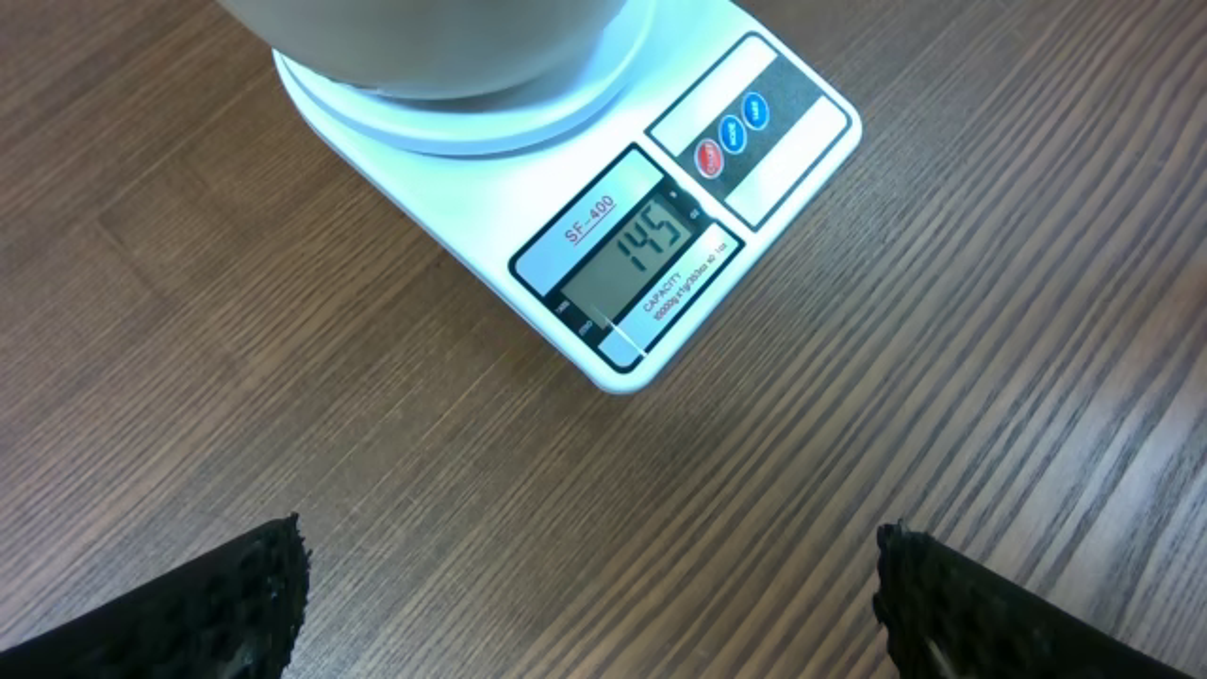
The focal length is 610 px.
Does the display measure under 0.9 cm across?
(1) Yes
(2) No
(2) No
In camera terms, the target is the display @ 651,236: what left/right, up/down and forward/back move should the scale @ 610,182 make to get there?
right: 1.5 cm, then down: 2.0 cm, then back: 0.2 cm
